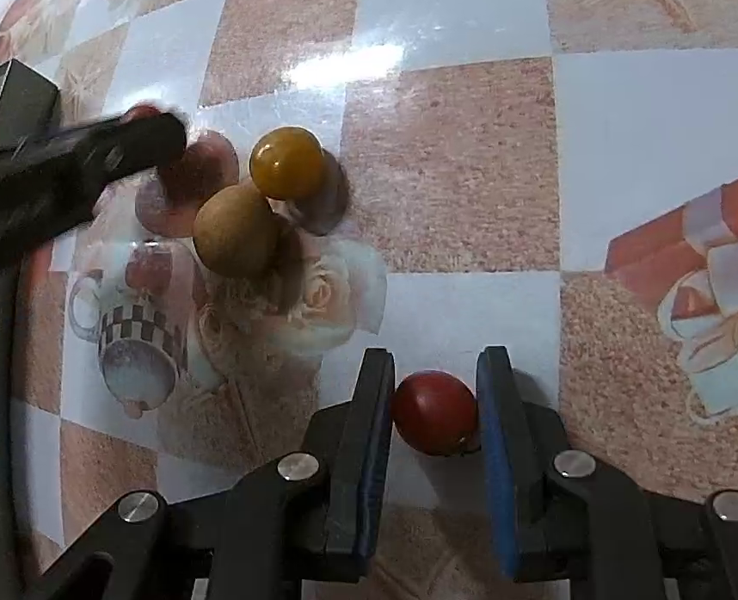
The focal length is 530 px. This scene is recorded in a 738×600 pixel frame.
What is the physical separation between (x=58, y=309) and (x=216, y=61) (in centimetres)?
12.7

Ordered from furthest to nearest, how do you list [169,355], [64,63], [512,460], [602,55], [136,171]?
[64,63] → [169,355] → [136,171] → [602,55] → [512,460]

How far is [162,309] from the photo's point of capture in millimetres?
180

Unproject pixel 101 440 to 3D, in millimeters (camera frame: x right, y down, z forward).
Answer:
(-108, 58, 188)

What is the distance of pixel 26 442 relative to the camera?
0.694ft

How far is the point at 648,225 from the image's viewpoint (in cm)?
12.0

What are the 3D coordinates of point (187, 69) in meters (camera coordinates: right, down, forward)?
(-0.078, -0.092, 0.195)

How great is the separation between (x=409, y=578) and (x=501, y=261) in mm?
92

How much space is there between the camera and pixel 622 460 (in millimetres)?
116

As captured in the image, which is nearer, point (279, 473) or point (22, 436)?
point (279, 473)

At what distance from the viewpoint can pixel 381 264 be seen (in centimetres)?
14.8

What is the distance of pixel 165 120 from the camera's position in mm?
162

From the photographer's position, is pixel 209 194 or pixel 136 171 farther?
pixel 209 194

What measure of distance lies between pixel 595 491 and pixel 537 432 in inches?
0.80

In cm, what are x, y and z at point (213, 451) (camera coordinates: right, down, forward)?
(-5.1, 5.0, 16.4)

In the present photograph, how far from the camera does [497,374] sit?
10.7cm

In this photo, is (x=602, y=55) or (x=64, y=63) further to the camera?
(x=64, y=63)

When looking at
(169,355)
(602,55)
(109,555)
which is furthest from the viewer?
(169,355)

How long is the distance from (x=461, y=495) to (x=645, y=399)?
0.053 m

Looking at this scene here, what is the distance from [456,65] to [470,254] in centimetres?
5.9

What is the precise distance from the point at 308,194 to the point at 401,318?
1.83 inches

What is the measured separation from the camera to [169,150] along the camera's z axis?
0.546ft

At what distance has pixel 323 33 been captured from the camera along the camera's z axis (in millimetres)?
169
